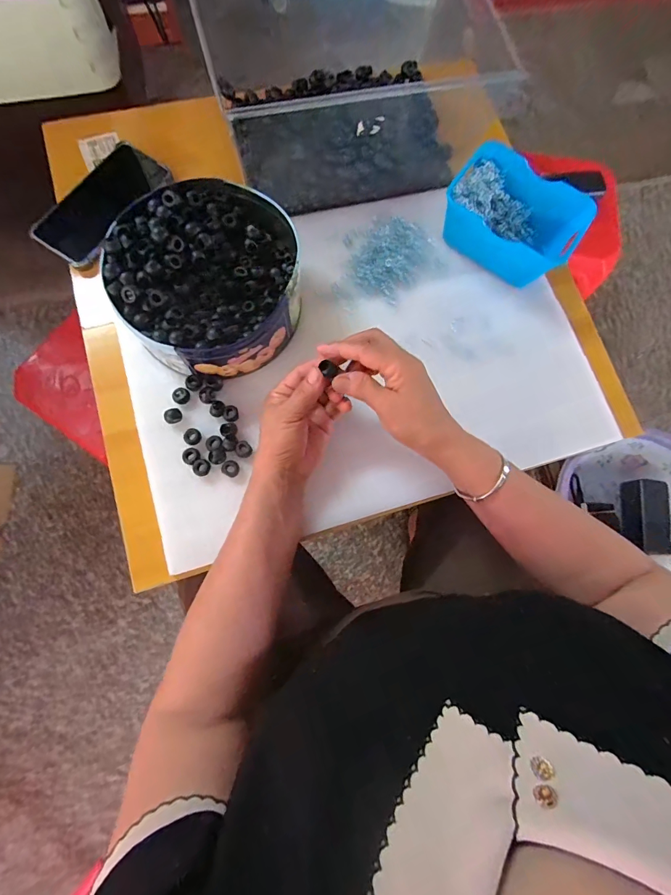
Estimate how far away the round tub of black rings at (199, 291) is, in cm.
41.0
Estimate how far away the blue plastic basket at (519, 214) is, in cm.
45.7
